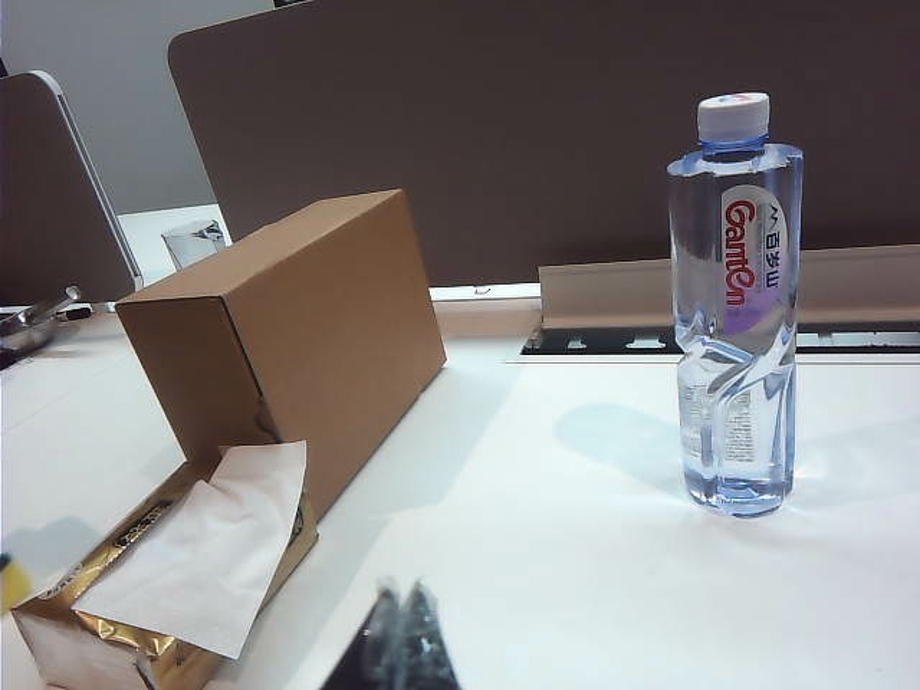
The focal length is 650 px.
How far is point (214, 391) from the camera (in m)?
0.415
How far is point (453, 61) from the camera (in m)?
0.636
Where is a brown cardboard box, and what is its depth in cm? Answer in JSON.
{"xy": [298, 334], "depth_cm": 42.9}
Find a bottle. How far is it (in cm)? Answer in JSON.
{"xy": [736, 187], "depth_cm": 30.1}
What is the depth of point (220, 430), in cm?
43.0
